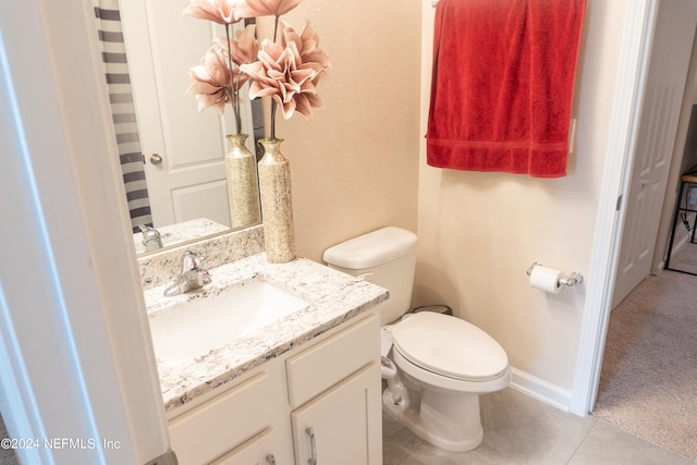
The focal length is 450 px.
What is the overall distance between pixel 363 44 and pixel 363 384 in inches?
49.0

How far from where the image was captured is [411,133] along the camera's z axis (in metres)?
2.08

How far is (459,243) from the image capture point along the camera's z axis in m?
2.18

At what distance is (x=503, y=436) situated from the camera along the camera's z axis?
187 centimetres

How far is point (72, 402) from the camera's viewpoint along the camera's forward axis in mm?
400

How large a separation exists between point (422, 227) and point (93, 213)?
6.51 feet

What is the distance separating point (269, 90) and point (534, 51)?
100 cm

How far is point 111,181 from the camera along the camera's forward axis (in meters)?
0.40

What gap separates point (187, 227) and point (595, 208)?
1487mm

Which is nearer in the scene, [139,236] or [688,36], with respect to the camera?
[139,236]

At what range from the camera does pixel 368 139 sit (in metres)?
1.87

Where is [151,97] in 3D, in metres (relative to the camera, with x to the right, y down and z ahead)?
(-0.56, -0.38, 1.28)

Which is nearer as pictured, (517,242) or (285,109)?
(285,109)

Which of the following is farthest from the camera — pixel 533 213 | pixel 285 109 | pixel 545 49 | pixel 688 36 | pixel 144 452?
pixel 688 36

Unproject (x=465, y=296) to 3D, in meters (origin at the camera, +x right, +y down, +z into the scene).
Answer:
(0.58, 0.32, 2.24)

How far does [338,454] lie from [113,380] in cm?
105

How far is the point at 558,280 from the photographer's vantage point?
1825 millimetres

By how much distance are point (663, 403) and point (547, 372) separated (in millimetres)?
525

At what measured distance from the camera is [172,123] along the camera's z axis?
4.39 feet

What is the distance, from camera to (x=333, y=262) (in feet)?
5.73

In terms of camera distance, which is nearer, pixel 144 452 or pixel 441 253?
pixel 144 452

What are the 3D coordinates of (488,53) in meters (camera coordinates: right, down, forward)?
(0.55, -0.70, 1.77)

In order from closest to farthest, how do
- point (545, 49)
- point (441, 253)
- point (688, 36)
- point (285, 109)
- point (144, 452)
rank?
point (144, 452) → point (285, 109) → point (545, 49) → point (441, 253) → point (688, 36)
